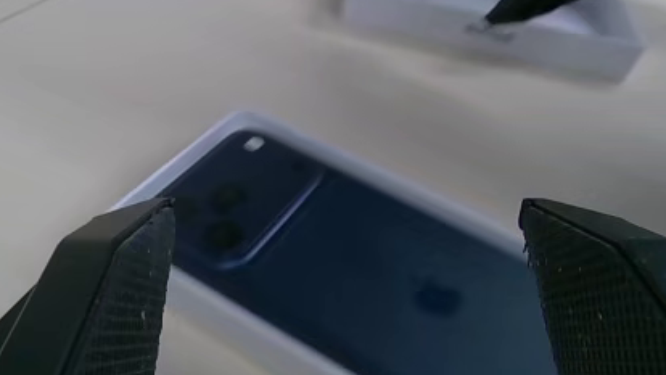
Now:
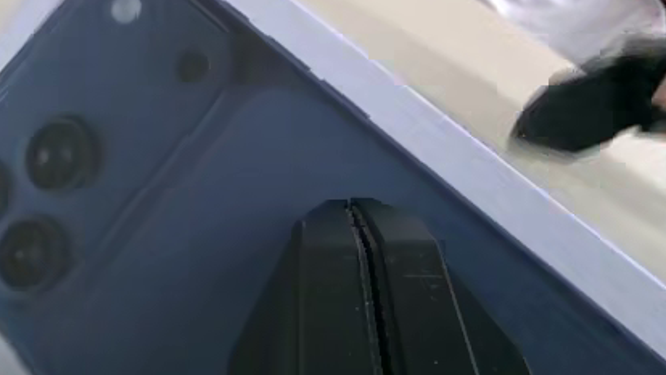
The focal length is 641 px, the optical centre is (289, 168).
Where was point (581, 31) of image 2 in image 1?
out of view
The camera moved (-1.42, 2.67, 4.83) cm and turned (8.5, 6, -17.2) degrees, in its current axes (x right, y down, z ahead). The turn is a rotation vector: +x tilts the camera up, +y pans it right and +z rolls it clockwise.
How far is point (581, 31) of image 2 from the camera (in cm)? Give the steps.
In image 1: out of view, so can't triangulate
Depth by eye: about 91.2 cm
